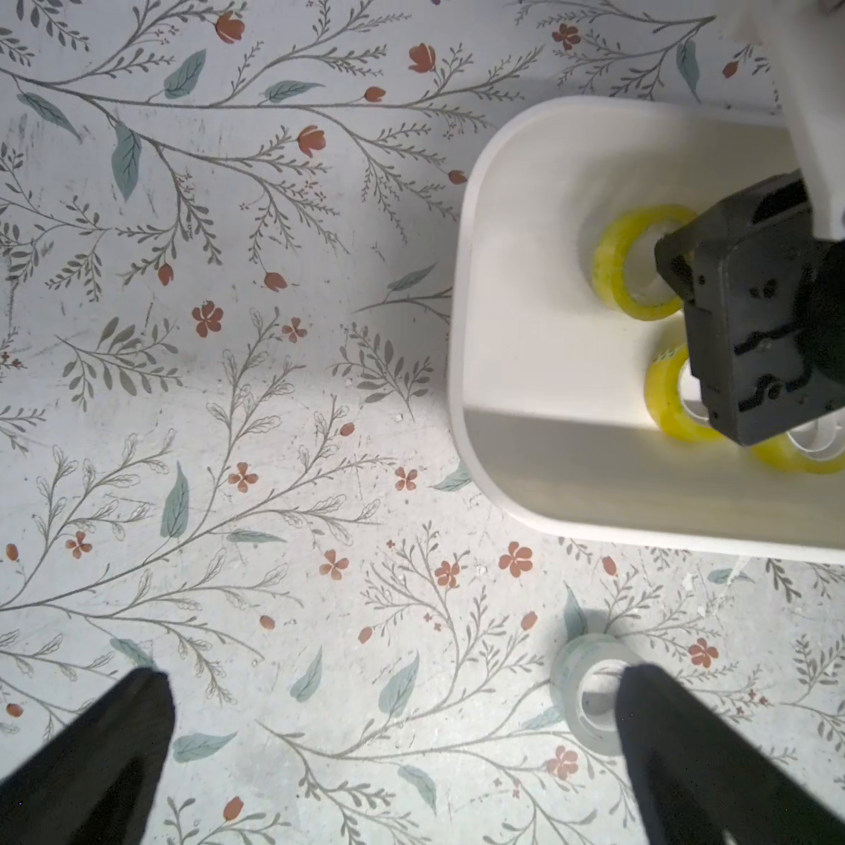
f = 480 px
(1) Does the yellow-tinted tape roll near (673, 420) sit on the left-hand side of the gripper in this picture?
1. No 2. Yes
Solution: 1. No
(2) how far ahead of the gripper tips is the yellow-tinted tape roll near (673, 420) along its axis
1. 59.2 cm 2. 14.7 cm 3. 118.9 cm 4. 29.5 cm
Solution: 2. 14.7 cm
